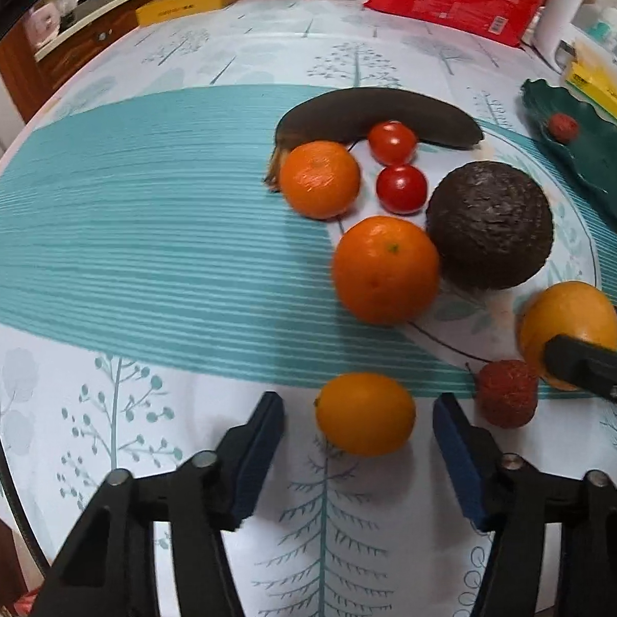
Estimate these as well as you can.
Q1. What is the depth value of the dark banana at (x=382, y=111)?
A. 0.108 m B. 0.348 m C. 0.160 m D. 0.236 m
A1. C. 0.160 m

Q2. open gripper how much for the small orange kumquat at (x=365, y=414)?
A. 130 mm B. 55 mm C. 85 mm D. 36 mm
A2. D. 36 mm

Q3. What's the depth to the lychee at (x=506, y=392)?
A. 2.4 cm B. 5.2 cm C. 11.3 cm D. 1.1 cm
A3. C. 11.3 cm

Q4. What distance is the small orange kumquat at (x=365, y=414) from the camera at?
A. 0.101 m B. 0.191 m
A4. A. 0.101 m

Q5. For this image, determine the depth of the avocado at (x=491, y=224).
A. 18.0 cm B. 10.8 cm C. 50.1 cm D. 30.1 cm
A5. B. 10.8 cm

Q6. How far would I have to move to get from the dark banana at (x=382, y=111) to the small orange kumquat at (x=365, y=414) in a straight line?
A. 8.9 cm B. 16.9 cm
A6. B. 16.9 cm

